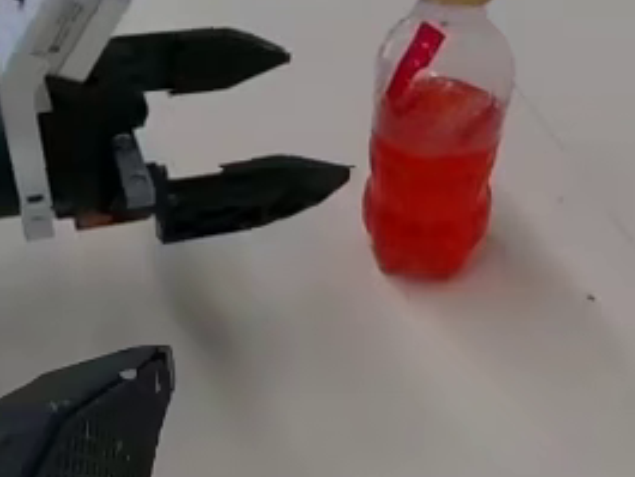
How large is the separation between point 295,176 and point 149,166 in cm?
5.2

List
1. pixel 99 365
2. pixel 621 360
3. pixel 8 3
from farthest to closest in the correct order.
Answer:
pixel 621 360
pixel 8 3
pixel 99 365

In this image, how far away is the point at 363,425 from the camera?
1.243 ft

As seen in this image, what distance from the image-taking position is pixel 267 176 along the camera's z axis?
347 mm

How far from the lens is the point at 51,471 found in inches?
2.91

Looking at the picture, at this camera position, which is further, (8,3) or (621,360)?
(621,360)

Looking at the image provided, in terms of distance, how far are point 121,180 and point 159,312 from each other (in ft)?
0.33

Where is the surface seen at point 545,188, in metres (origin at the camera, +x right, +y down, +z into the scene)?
(0.117, -0.025, 0.476)

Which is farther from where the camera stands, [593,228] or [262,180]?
[593,228]

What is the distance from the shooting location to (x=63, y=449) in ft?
0.25

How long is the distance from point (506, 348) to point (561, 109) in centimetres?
17.4

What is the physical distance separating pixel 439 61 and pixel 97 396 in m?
0.29

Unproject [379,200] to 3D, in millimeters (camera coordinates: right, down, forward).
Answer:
(28, -16, 407)

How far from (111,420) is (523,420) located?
12.40 inches

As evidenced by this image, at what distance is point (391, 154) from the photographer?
0.38 metres

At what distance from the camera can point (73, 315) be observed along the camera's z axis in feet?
1.37

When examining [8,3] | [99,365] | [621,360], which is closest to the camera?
[99,365]

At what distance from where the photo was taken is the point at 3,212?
1.119ft

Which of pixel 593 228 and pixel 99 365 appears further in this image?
pixel 593 228

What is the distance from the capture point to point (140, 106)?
339mm

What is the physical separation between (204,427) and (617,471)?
16.3 centimetres

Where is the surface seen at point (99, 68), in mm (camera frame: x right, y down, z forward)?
(-74, -59, 342)

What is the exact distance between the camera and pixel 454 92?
35.7 centimetres
